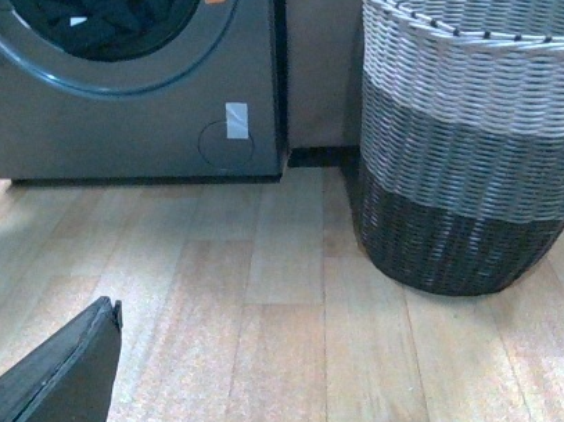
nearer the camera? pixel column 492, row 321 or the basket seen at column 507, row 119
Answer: Closer: the basket seen at column 507, row 119
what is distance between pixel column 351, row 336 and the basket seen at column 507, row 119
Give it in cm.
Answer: roughly 37.9 cm
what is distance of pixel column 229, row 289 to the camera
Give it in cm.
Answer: Roughly 91.7 cm.
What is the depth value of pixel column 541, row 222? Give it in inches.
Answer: The camera is 30.2 in from pixel column 541, row 222.
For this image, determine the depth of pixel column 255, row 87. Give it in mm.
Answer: 989 mm from the camera.
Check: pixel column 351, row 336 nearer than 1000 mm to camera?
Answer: Yes.
